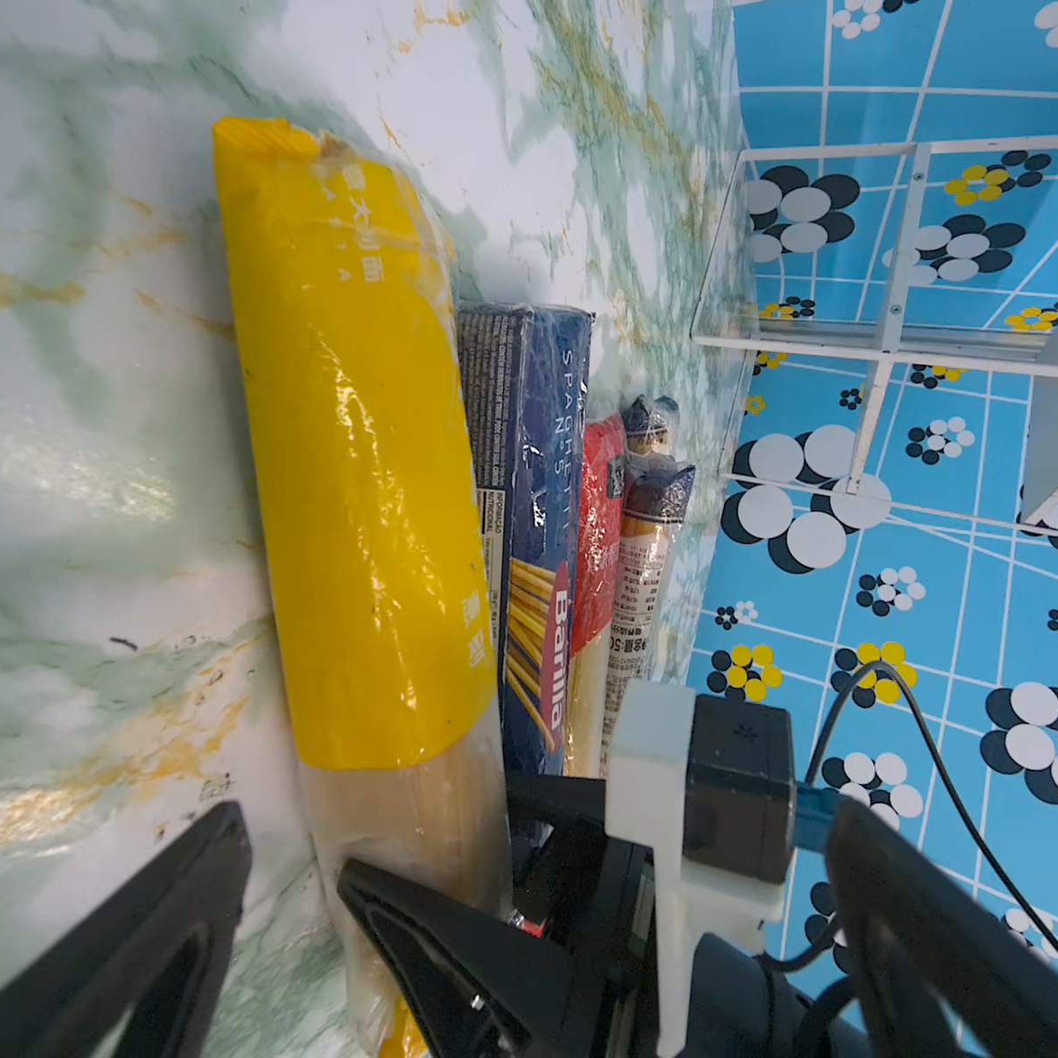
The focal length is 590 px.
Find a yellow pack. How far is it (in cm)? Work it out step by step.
Location: (336, 248)
Edges: (321, 140), (403, 767)
Apparent size = √((403 − 321)² + (767 − 140)²) = 632 px
Physical size ≈ 15.1 cm
Depth = focal length × physical size / apparent size = 590 × 15.1 / 632 = 14.1 cm
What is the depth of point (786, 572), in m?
0.865
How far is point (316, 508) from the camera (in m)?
0.142
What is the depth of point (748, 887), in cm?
14.7
